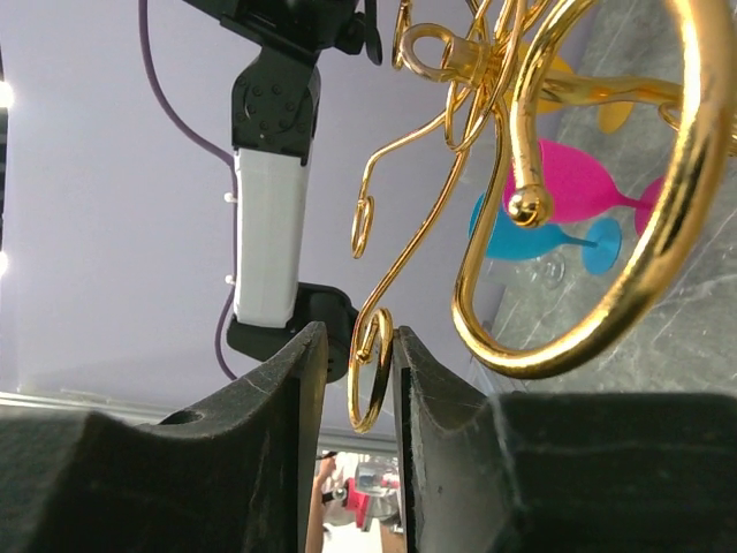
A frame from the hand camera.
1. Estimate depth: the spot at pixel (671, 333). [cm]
44.6 cm from the camera.
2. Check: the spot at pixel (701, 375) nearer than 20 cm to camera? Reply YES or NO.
NO
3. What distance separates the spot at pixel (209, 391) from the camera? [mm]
It's 898 mm away.
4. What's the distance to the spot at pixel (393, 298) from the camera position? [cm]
Roughly 85.6 cm.
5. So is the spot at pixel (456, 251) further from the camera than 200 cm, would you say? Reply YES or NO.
NO
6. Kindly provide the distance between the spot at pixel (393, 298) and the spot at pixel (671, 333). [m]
About 0.487 m, straight-line.
